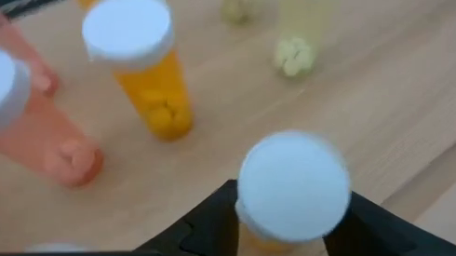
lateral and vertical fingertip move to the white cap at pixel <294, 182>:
Right 0.1 centimetres, up 2.0 centimetres
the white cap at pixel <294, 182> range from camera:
7.6 centimetres
